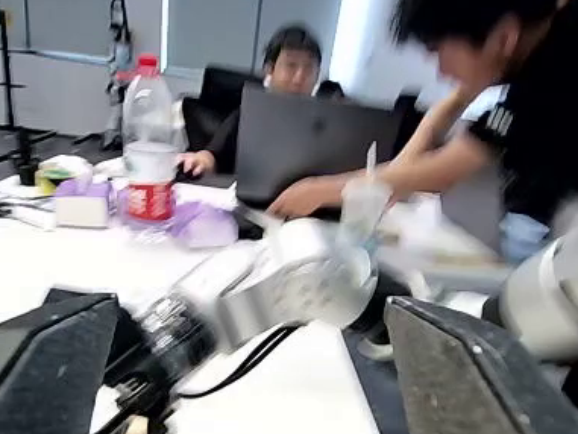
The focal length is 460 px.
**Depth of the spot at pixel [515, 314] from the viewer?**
347 millimeters from the camera.

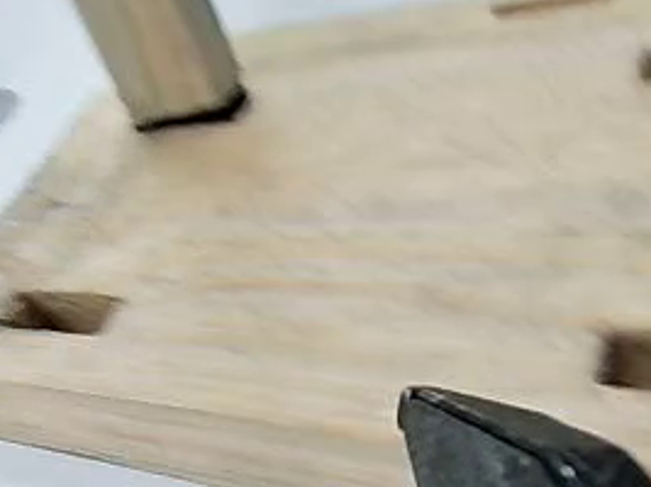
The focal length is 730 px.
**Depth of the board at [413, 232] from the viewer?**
170 millimeters from the camera.

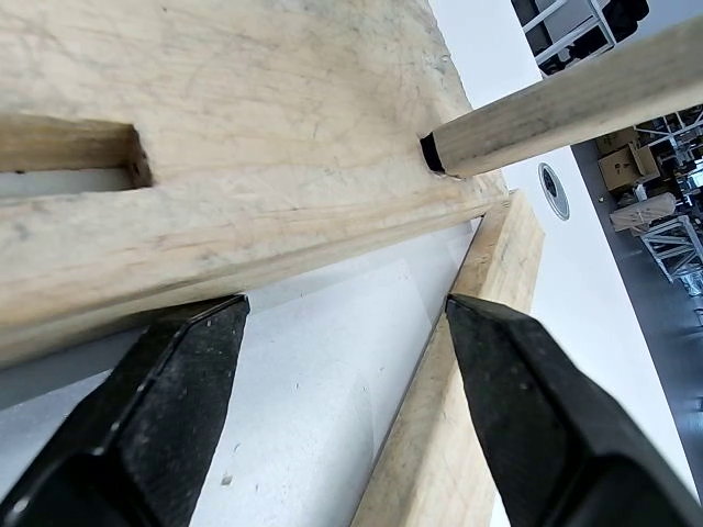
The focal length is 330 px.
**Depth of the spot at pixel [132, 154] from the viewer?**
67 millimeters from the camera.

